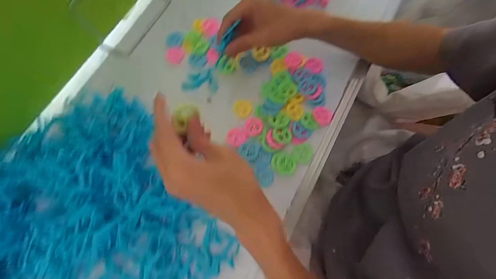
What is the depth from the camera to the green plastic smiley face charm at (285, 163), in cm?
32.8
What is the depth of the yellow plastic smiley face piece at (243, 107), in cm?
35.9
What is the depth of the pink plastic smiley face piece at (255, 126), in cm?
34.7
